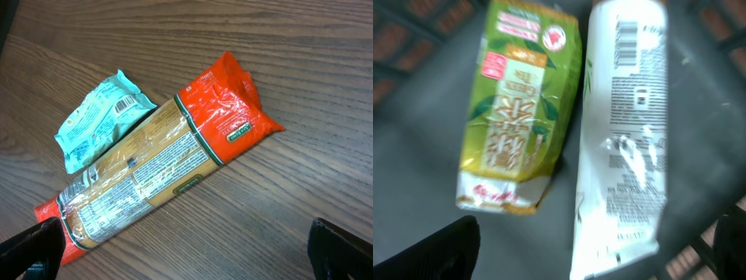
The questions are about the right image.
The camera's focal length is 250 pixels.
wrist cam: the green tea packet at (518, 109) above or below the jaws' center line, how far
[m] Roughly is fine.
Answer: 0.02 m up.
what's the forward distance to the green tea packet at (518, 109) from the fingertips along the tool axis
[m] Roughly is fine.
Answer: About 0.08 m.
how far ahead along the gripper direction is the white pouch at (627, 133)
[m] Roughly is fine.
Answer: About 0.08 m.
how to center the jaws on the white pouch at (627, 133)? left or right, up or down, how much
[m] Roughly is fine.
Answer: 0.02 m right and 0.01 m up.
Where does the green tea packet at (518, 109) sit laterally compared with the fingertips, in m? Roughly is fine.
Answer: 0.04 m left.
